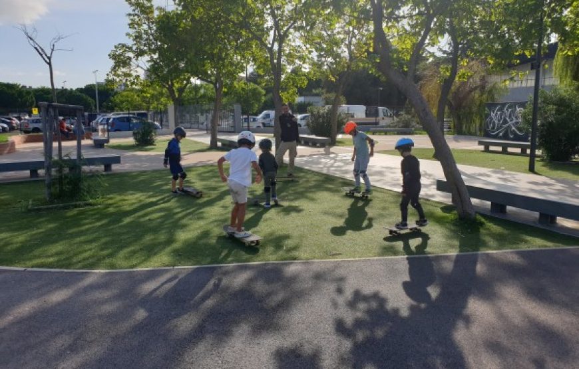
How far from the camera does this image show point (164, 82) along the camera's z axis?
25.3 m

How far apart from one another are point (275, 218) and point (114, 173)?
316 inches

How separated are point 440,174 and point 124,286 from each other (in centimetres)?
1046

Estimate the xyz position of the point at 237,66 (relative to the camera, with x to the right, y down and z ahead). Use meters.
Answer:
(-2.27, -5.18, 21.44)

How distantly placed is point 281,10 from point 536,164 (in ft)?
31.6

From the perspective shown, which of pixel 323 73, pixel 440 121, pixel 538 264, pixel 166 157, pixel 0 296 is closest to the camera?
pixel 0 296

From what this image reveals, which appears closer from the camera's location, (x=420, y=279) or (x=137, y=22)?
(x=420, y=279)

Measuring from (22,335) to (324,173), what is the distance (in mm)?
10896

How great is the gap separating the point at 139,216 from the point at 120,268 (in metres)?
3.04

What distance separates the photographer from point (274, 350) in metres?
3.81

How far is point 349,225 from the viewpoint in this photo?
7988 millimetres

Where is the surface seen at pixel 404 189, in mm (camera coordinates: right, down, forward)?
(1723, 70, 7312)

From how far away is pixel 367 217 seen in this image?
336 inches

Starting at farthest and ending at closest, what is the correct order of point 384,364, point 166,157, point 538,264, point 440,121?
1. point 440,121
2. point 166,157
3. point 538,264
4. point 384,364

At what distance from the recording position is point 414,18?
46.5 ft

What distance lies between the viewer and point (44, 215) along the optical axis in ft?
28.3

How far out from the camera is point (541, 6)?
469 inches

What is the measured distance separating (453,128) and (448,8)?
28.8 m

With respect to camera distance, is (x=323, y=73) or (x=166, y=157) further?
(x=323, y=73)

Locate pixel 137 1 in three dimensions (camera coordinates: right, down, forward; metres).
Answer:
(-8.36, -10.07, 26.80)

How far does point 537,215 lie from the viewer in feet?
28.3

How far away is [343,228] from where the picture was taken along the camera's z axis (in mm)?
7750
